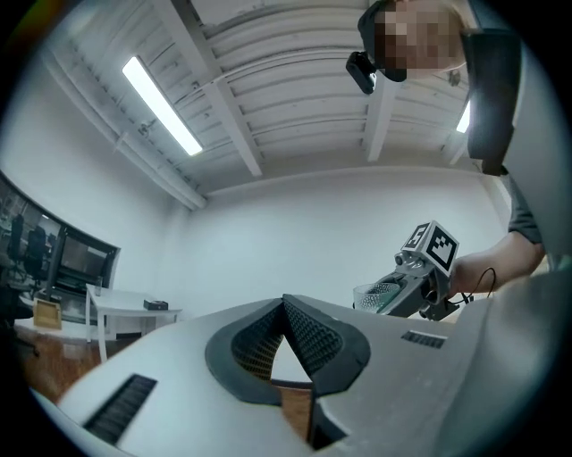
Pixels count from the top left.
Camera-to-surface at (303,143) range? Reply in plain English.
Roughly 1.54 metres.
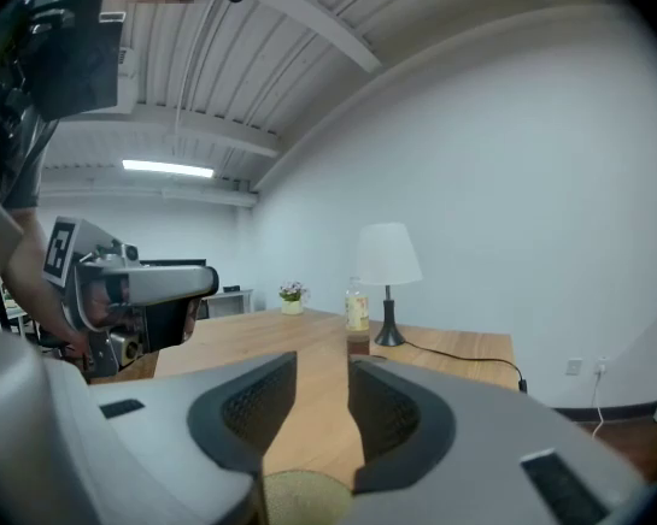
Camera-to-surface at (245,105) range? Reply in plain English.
Roughly 1.47 metres.
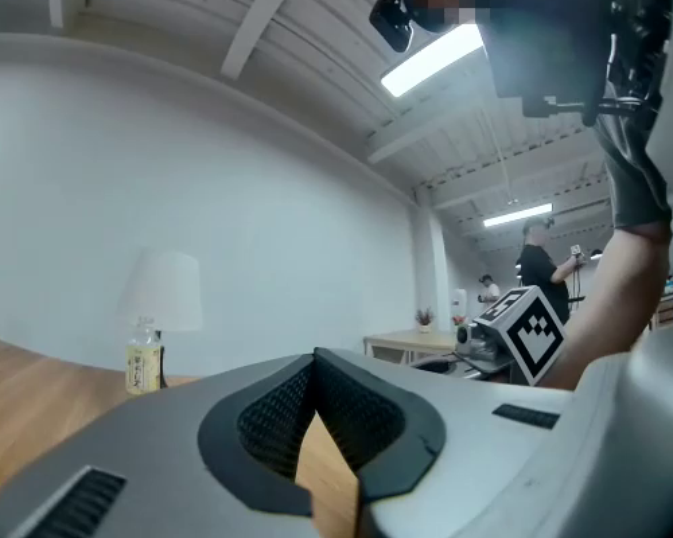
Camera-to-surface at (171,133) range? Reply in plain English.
Roughly 0.85 metres.
